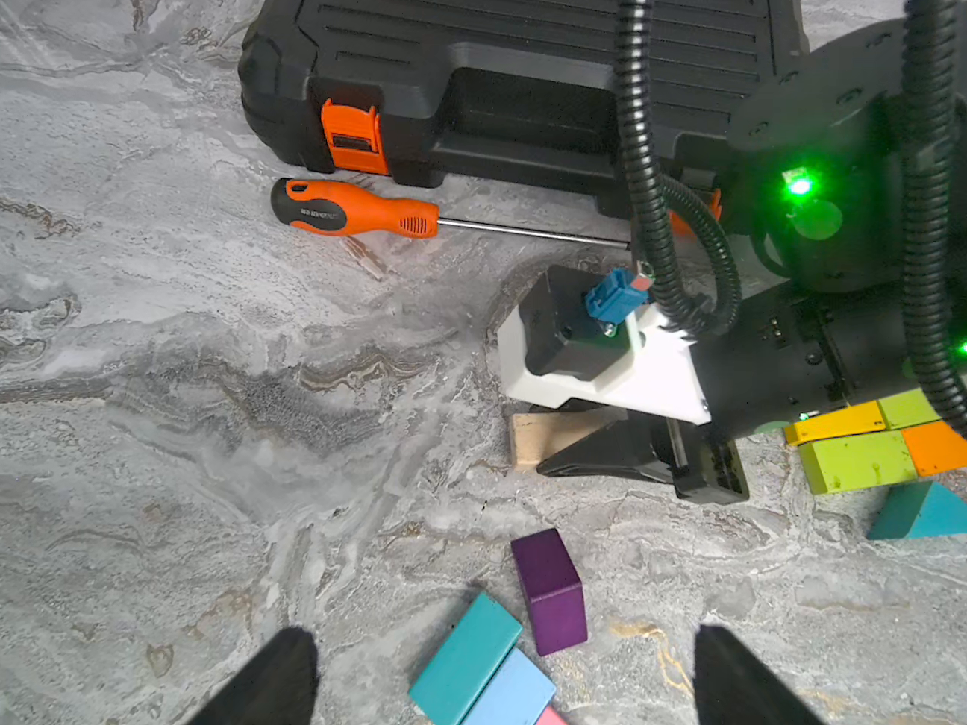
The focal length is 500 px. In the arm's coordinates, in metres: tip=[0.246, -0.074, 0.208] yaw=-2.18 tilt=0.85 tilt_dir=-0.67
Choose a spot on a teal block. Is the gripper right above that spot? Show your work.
Teal block: at (467, 661)
Where the gripper would land: (482, 612)
Offset right in the image ≈ -0.007 m
Offset up in the image ≈ -0.022 m
Image right, in the arm's axes = (cos(yaw), sin(yaw)) = (cos(-2.18), sin(-2.18)) = (-0.572, -0.820)
Image up, in the arm's axes = (-sin(yaw), cos(yaw)) = (0.820, -0.572)
Move = offset right × image right + offset up × image up = -0.007 × (-0.572, -0.820) + (-0.022) × (0.820, -0.572) = (-0.014, 0.018) m
Goal = tip + move = (0.246, -0.074) + (-0.014, 0.018) = (0.232, -0.056) m
Length of the move = √((-0.014)² + 0.018²) = 0.023 m
Lined up (within 0.02 m)? 0.023 ≥ 0.02, so no
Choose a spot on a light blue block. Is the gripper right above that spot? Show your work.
Light blue block: at (497, 720)
Where the gripper would land: (482, 612)
Offset right in the image ≈ 0.009 m
Offset up in the image ≈ -0.048 m
Image right, in the arm's axes = (cos(yaw), sin(yaw)) = (cos(-2.18), sin(-2.18)) = (-0.572, -0.820)
Image up, in the arm's axes = (-sin(yaw), cos(yaw)) = (0.820, -0.572)
Move = offset right × image right + offset up × image up = 0.009 × (-0.572, -0.820) + (-0.048) × (0.820, -0.572) = (-0.045, 0.020) m
Goal = tip + move = (0.246, -0.074) + (-0.045, 0.020) = (0.201, -0.054) m
Length of the move = √((-0.045)² + 0.020²) = 0.049 m
Lined up (within 0.02 m)? 0.049 ≥ 0.02, so no
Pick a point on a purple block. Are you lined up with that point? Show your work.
Purple block: at (549, 590)
Where the gripper would land: (482, 612)
Offset right in the image ≈ 0.036 m
Offset up in the image ≈ 0.010 m
Image right, in the arm's axes = (cos(yaw), sin(yaw)) = (cos(-2.18), sin(-2.18)) = (-0.572, -0.820)
Image up, in the arm's axes = (-sin(yaw), cos(yaw)) = (0.820, -0.572)
Move = offset right × image right + offset up × image up = 0.036 × (-0.572, -0.820) + 0.010 × (0.820, -0.572) = (-0.012, -0.035) m
Goal = tip + move = (0.246, -0.074) + (-0.012, -0.035) = (0.234, -0.109) m
Length of the move = √((-0.012)² + (-0.035)²) = 0.037 m
Lined up (within 0.02 m)? 0.037 ≥ 0.02, so no
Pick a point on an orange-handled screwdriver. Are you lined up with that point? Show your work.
Orange-handled screwdriver: at (355, 209)
Where the gripper would land: (482, 612)
Offset right in the image ≈ -0.087 m
Offset up in the image ≈ 0.228 m
Image right, in the arm's axes = (cos(yaw), sin(yaw)) = (cos(-2.18), sin(-2.18)) = (-0.572, -0.820)
Image up, in the arm's axes = (-sin(yaw), cos(yaw)) = (0.820, -0.572)
Move = offset right × image right + offset up × image up = -0.087 × (-0.572, -0.820) + 0.228 × (0.820, -0.572) = (0.237, -0.059) m
Goal = tip + move = (0.246, -0.074) + (0.237, -0.059) = (0.483, -0.133) m
Length of the move = √(0.237² + (-0.059)²) = 0.244 m
Lined up (within 0.02 m)? 0.244 ≥ 0.02, so no
